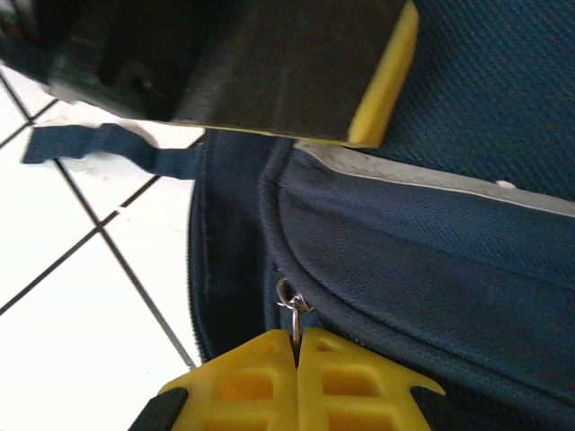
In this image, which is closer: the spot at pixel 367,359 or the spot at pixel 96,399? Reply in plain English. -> The spot at pixel 367,359 is nearer the lens.
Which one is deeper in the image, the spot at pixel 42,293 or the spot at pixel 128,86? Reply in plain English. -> Looks like the spot at pixel 42,293.
